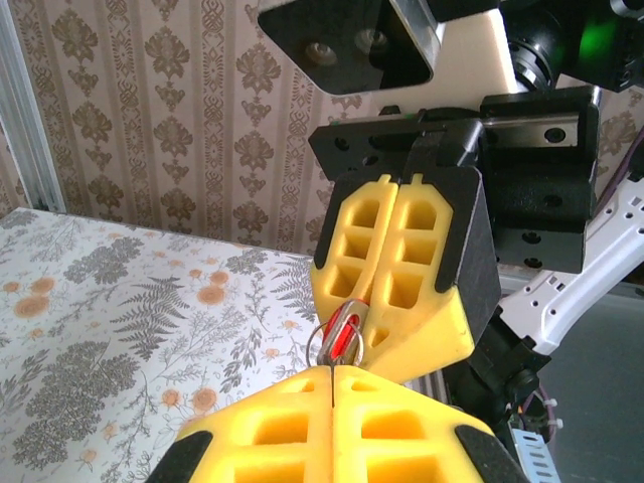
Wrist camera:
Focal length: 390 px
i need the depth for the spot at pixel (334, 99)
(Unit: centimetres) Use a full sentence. The distance from the camera to the spot at pixel (334, 99) comes out to 60.4 cm.
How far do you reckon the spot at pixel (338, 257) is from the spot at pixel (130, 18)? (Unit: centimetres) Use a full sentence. The actual distance between the spot at pixel (338, 257) and the spot at pixel (130, 18) is close to 61.9 cm.
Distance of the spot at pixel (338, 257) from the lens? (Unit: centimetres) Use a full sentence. From the viewpoint of this photo, the spot at pixel (338, 257) is 13.0 cm away.
